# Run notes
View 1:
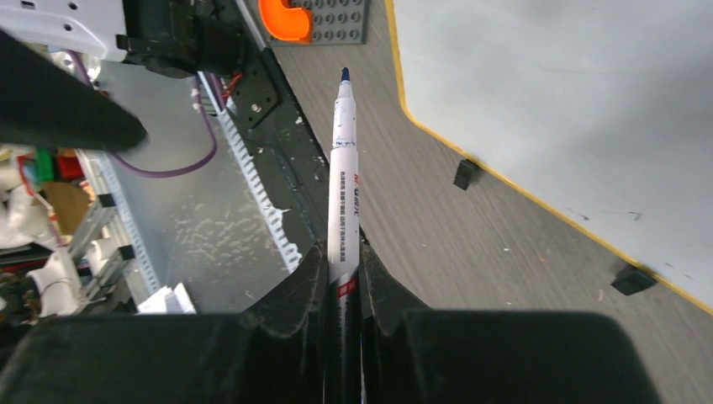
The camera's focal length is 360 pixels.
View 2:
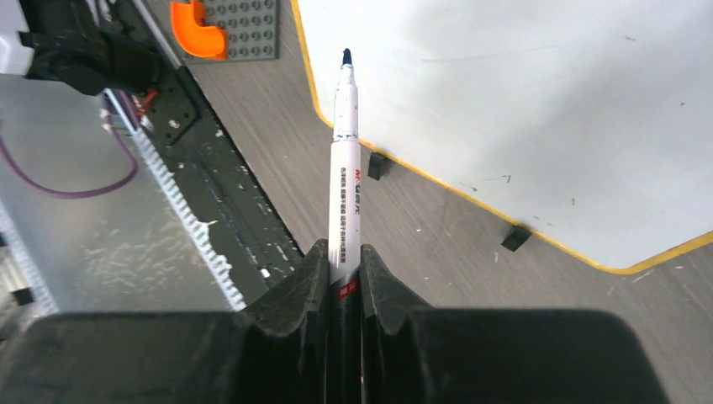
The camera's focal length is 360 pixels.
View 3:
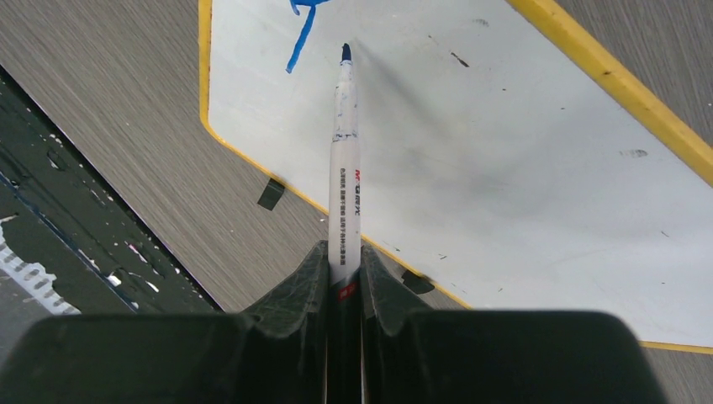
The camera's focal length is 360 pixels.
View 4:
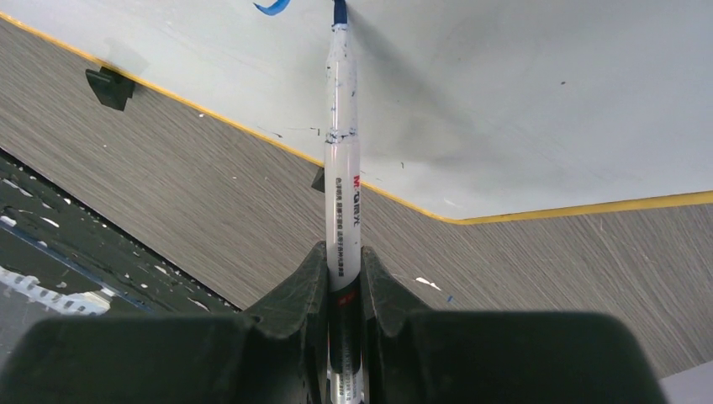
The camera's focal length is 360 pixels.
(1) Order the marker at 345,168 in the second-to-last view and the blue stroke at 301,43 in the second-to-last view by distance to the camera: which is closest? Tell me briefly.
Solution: The marker, I think.
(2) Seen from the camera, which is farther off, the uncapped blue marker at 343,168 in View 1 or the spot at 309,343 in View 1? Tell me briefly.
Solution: The uncapped blue marker at 343,168 in View 1 is deeper.
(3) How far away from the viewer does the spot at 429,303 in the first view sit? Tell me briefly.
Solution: Its depth is about 0.371m.
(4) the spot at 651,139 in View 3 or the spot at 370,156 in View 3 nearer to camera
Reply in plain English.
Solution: The spot at 651,139 in View 3, by the look of it.
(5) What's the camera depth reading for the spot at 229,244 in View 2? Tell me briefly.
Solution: Looks like 0.454m.
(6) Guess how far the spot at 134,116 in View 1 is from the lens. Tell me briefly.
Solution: Roughly 0.118m.
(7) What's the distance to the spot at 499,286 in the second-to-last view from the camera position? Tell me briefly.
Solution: I'd say 0.243m.
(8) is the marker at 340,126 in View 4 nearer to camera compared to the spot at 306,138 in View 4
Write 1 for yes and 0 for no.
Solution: 1
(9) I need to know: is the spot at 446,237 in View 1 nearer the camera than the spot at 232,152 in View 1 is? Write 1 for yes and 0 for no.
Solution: 1
